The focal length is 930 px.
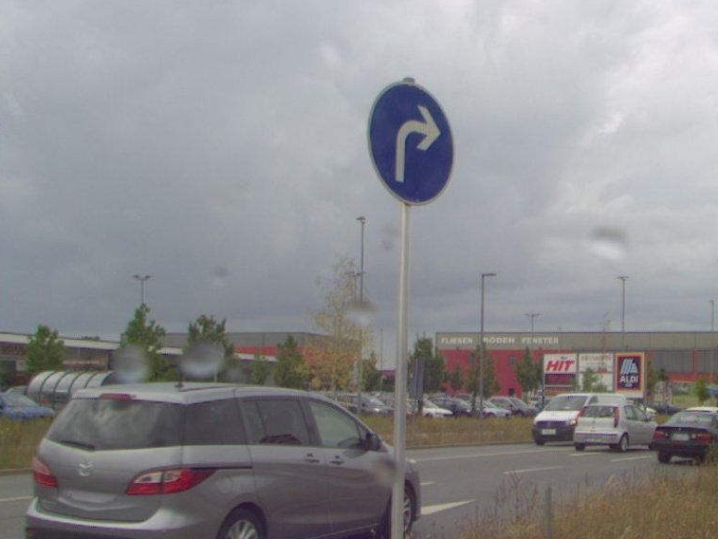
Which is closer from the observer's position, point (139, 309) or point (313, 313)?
point (313, 313)

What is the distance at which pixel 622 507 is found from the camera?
9719 millimetres

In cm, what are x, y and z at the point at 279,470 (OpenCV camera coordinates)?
(-68, 166, 798)

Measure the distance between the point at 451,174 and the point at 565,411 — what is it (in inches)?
1157

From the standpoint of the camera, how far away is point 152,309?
5687 cm

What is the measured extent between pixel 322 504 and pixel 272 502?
767mm

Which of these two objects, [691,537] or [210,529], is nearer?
[210,529]

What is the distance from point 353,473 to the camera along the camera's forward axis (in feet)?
29.6

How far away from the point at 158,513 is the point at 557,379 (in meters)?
57.3

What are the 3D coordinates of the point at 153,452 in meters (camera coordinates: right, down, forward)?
(-1.51, 1.31, 6.96)

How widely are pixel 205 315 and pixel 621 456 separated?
21726 mm

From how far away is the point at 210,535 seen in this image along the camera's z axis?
727 centimetres

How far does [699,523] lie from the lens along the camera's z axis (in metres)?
8.71

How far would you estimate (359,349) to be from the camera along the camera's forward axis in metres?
38.2

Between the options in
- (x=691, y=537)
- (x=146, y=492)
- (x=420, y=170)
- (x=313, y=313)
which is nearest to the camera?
(x=420, y=170)

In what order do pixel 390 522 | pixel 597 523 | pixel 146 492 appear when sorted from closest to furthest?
pixel 146 492 < pixel 597 523 < pixel 390 522

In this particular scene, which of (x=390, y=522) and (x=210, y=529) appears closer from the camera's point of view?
(x=210, y=529)

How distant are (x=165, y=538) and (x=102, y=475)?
0.64 meters

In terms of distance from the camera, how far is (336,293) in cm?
3923

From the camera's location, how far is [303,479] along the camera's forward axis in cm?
824

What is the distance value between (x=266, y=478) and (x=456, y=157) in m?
3.85

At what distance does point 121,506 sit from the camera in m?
6.92

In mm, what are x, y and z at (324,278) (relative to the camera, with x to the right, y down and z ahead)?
(-1338, 398, 39043)
